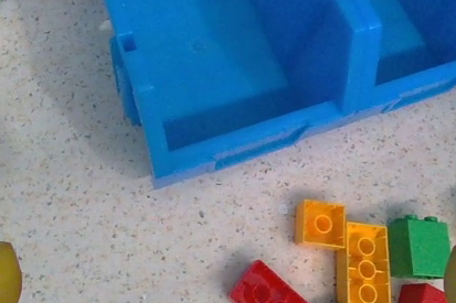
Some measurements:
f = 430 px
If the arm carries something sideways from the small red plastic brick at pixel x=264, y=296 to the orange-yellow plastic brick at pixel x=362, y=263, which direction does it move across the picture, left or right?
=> Right.
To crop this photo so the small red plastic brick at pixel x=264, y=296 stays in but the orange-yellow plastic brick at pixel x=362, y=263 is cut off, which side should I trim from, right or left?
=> Right.
